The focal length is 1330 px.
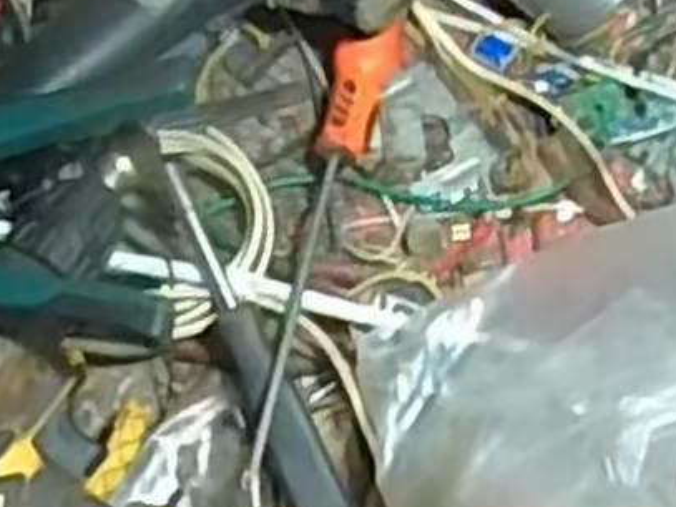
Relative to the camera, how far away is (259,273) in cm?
55.3

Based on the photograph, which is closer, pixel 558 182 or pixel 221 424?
pixel 221 424

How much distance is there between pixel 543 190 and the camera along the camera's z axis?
1.953ft

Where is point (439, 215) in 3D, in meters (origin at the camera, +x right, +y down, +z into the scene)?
(0.044, -0.017, 0.587)

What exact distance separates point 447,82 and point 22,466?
10.46 inches

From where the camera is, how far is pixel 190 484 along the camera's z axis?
534 mm

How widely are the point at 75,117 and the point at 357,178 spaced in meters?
0.14

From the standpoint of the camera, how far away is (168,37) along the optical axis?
1.789ft

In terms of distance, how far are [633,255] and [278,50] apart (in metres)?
0.23

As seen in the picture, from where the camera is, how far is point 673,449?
1.222ft

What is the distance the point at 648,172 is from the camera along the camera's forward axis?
1.969ft

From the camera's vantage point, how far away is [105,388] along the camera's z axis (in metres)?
0.56

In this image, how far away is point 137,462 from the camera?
535mm

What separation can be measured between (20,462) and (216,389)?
0.333 ft

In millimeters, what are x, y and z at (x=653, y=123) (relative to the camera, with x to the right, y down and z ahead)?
(141, -57, 600)

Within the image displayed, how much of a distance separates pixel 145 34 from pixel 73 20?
2.9 cm

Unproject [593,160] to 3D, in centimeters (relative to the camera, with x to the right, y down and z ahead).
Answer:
(11.1, -4.0, 58.5)

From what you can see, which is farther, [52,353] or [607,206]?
[607,206]

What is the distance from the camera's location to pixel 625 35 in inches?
24.96

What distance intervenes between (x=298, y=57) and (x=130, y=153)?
106mm

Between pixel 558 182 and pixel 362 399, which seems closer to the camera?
pixel 362 399
